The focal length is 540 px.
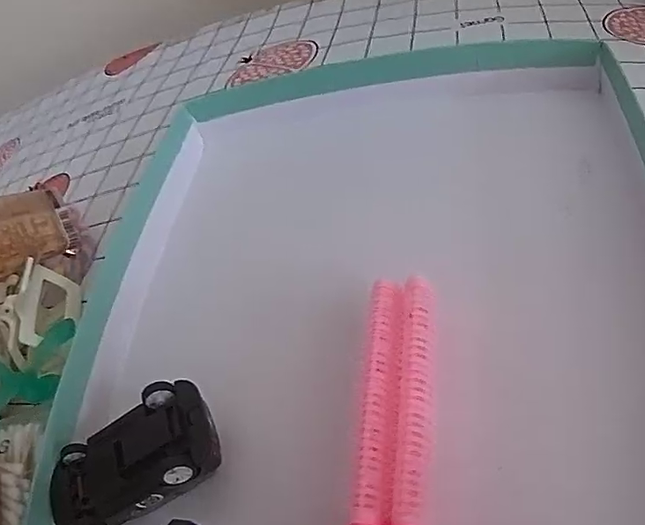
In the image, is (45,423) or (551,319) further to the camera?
(45,423)

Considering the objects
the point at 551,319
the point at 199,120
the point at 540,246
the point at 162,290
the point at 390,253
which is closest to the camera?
the point at 551,319

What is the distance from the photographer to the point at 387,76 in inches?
10.52

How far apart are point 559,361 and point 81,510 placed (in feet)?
0.55

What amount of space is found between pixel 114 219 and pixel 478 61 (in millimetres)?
215

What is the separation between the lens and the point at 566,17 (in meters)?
0.31

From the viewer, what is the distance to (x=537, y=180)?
8.39 inches

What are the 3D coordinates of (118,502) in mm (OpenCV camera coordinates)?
(-69, 73, 155)

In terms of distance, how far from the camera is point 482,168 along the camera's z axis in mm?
227

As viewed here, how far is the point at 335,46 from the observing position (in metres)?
0.35

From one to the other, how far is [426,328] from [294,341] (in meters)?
0.06

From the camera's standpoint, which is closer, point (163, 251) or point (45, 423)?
point (45, 423)

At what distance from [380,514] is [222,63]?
35.5 cm

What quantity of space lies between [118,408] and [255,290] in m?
0.08

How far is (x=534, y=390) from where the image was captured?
0.516ft

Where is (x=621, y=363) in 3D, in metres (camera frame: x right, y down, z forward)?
(0.095, 0.030, 0.152)

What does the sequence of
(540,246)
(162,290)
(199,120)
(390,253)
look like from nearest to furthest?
(540,246)
(390,253)
(162,290)
(199,120)

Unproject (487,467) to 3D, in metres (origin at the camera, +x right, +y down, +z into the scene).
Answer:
(0.048, 0.060, 0.147)

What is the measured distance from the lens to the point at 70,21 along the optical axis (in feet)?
1.74

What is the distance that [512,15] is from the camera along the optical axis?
1.058 ft

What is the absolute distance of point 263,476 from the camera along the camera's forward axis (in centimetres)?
17.0

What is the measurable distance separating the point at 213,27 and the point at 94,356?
351 millimetres

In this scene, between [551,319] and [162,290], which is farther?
[162,290]
